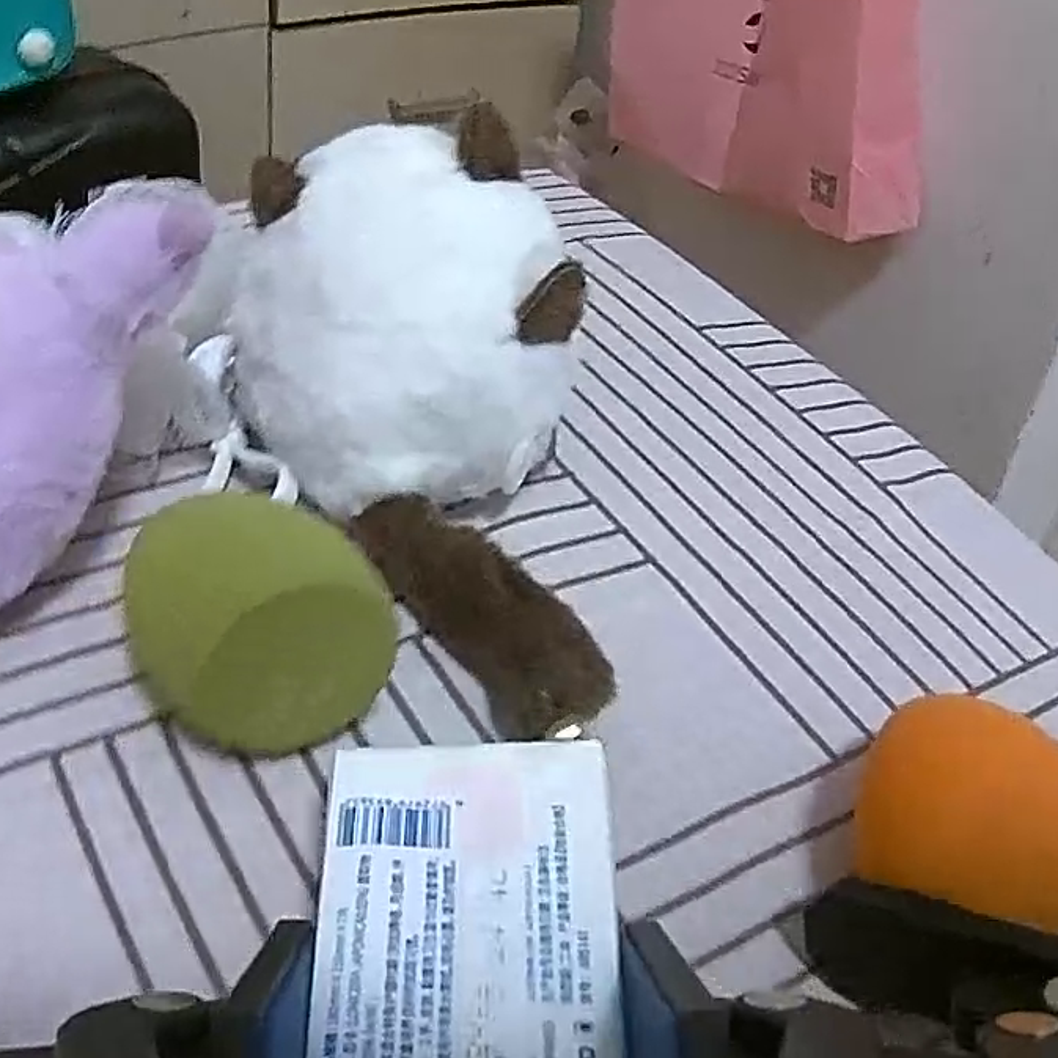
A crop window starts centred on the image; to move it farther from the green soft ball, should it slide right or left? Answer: right
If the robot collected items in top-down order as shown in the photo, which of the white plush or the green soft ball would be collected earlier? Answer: the white plush
